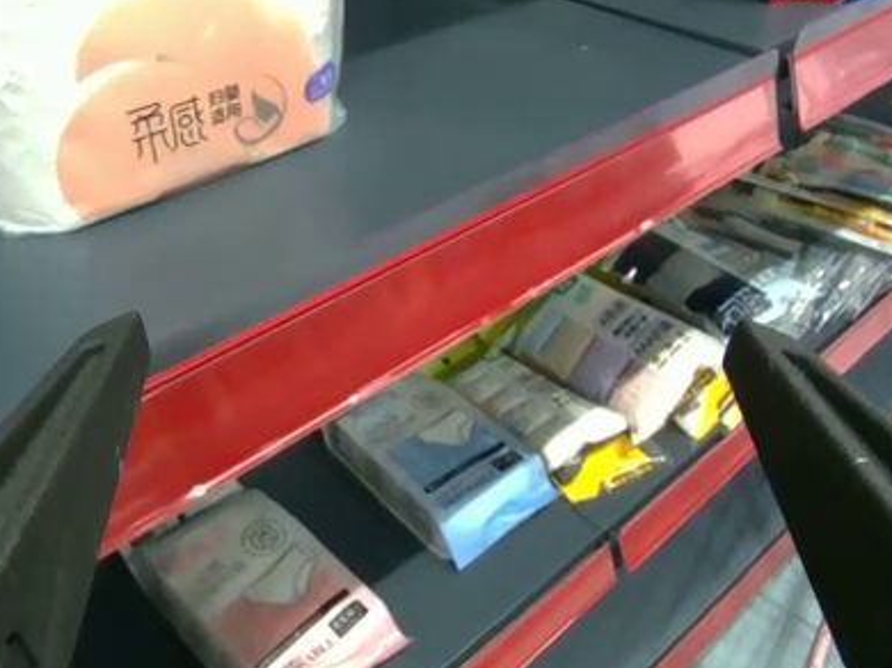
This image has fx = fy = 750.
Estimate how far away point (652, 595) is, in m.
1.044
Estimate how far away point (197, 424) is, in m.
0.233
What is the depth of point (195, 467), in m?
0.235
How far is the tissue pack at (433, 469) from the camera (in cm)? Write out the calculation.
Actual span ≈ 12.6 cm
Edge pixels: (392, 511), (486, 418)
Apparent span = √((486 - 392)² + (511 - 418)²) = 132 px
Depth = focal length · actual span / apparent span = 750 · 12.6 / 132 = 71.6 cm
